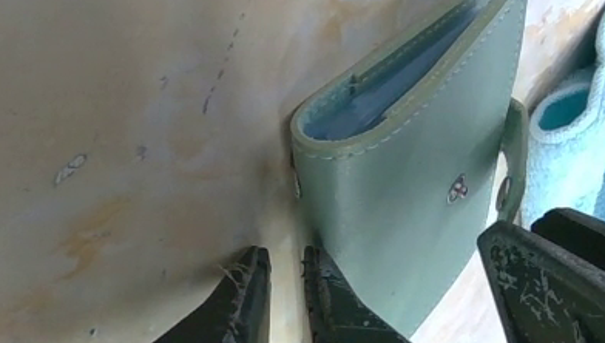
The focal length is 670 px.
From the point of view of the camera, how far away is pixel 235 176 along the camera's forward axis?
0.13 metres

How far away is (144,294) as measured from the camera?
125 millimetres

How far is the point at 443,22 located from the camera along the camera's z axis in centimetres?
15.7

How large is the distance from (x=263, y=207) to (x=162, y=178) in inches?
1.36

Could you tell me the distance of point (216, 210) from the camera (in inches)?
5.15

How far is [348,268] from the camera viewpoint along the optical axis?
155mm

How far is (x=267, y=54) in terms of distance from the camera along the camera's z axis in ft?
0.39

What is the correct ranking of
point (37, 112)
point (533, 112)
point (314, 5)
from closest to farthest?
1. point (37, 112)
2. point (314, 5)
3. point (533, 112)

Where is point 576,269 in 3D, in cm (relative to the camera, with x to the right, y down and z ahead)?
(5.9, 2.1, 14.6)

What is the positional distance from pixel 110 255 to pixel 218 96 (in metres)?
0.03

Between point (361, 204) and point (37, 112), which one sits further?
point (361, 204)

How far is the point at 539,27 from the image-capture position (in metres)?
0.23

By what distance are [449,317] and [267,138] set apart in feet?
0.74

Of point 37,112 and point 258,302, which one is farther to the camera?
point 258,302

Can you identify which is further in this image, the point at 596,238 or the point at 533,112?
the point at 533,112

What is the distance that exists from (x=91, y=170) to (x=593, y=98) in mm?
209

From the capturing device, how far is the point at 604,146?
319mm

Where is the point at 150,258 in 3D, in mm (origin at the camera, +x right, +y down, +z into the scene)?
(-28, 16, 121)

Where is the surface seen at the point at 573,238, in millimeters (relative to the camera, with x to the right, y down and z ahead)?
(69, 17, 171)

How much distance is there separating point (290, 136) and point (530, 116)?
164 millimetres

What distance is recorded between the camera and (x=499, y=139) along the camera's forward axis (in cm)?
19.4

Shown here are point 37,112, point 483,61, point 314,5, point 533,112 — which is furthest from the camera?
point 533,112

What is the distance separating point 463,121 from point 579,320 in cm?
5.1
